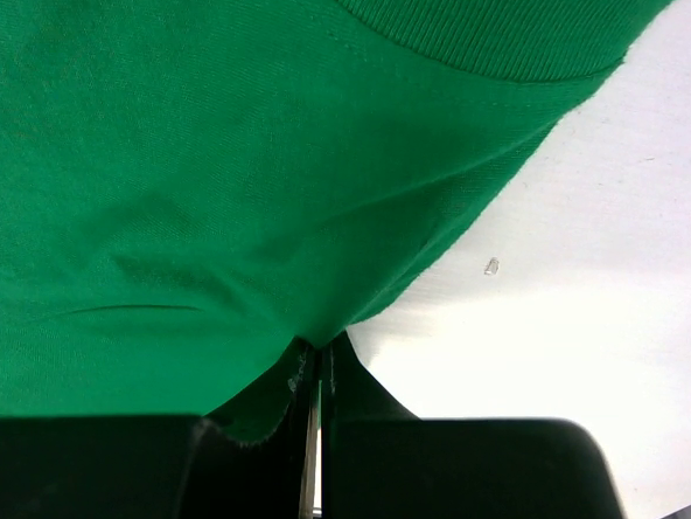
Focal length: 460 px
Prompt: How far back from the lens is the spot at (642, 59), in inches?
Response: roughly 3.7in

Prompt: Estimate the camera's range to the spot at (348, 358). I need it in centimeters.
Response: roughly 10.8cm

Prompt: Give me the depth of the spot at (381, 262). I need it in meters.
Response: roughly 0.125m

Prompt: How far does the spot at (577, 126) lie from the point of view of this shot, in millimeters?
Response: roughly 106mm

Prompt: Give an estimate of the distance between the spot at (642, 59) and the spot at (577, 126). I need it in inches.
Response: roughly 0.7in

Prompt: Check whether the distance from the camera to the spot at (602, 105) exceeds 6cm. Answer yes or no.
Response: yes

